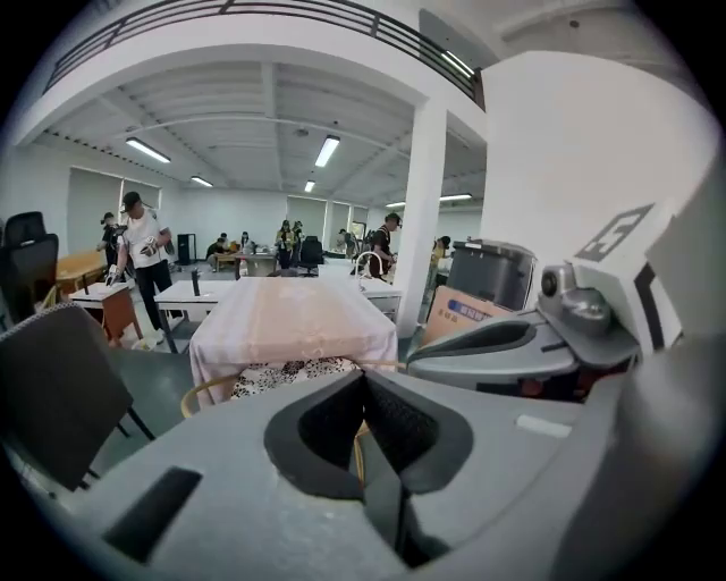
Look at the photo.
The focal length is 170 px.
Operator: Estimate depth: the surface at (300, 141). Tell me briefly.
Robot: The surface at (300, 141) appears at a camera distance of 2.32 meters.
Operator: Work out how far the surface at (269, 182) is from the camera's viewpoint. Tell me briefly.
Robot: In this image, the depth of the surface at (269, 182) is roughly 4.05 meters.
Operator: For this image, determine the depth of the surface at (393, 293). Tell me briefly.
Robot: The distance between the lens and the surface at (393, 293) is 1.54 meters.
